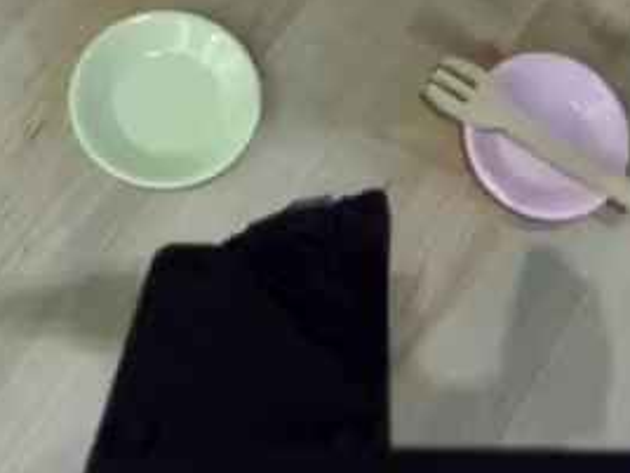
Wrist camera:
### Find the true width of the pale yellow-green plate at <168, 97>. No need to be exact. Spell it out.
Eight centimetres

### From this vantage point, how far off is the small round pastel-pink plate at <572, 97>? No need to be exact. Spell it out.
Forty centimetres

